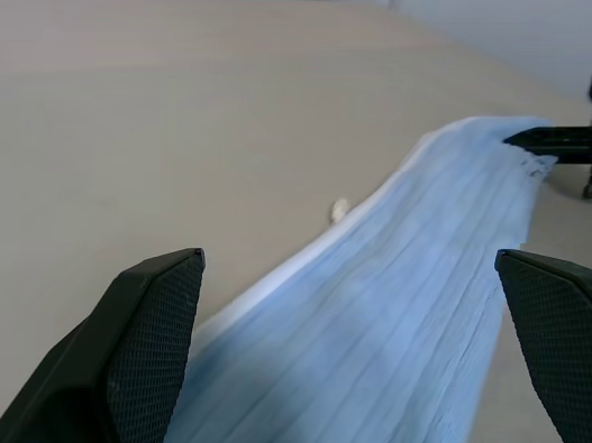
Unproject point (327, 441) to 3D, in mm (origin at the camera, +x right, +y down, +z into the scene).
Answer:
(11, 77, 153)

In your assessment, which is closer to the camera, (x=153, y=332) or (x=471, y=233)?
(x=153, y=332)

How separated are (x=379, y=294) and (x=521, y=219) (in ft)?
0.54

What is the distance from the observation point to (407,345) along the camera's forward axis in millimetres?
195

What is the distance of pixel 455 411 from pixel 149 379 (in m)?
0.15

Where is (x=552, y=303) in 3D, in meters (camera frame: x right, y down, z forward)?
(0.047, 0.015, 0.080)

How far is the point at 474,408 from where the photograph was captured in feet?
0.60

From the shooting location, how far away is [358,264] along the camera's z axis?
0.757ft

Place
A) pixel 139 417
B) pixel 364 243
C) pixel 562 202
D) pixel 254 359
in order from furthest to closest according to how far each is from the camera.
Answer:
pixel 562 202 > pixel 364 243 > pixel 254 359 > pixel 139 417

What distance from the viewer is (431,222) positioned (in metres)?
0.28

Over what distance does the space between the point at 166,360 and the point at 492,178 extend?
32.2 centimetres

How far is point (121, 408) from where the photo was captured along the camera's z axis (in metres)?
0.06

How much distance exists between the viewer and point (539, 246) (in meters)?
0.30

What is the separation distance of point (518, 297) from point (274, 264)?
14.5 cm

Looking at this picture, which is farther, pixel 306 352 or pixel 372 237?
pixel 372 237

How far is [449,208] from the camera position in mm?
295

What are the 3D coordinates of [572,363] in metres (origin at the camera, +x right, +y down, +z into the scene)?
(0.047, 0.024, 0.073)

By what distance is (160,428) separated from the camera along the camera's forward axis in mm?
74

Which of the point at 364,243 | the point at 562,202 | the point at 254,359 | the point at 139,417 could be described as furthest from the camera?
the point at 562,202

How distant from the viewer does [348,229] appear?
0.827 feet

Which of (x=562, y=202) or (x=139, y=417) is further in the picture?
(x=562, y=202)

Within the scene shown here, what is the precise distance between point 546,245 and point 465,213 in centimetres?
6.8

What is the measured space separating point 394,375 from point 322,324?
3.6 centimetres
